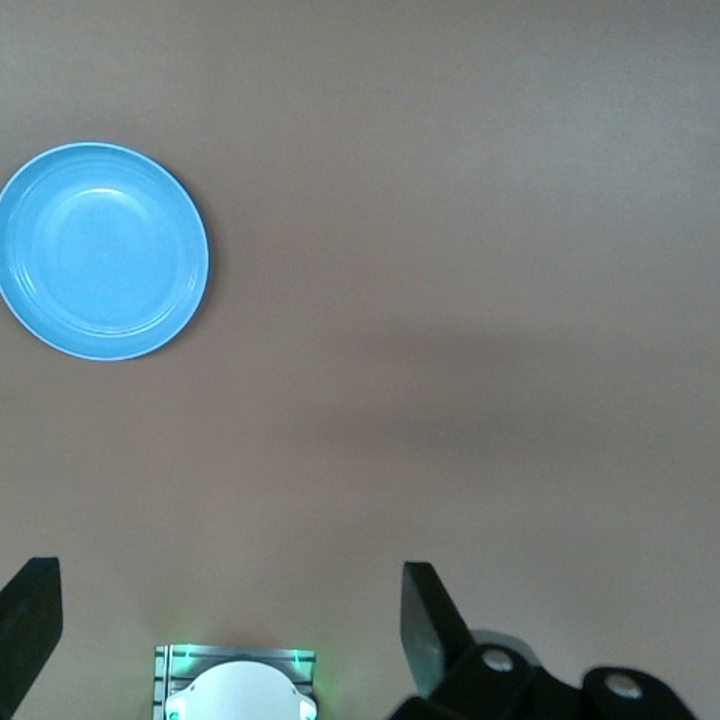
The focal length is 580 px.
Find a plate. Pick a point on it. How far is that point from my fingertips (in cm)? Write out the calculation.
Where the fingertips would meet: pixel (237, 573), depth ≈ 16.4 cm
Plate: pixel (96, 236), depth ≈ 53.7 cm
Ahead = object depth - fingertip depth = 53.7 - 16.4 = 37.3 cm
Right of the fingertips ≈ -15.5 cm
Down from the fingertips ≈ -17.7 cm
Distance = √(ahead² + right² + down²) = √(37.3² + (-15.5)² + (-17.7)²) = 44.1 cm
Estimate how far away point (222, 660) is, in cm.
70.1
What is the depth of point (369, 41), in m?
0.505
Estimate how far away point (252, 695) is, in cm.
66.2
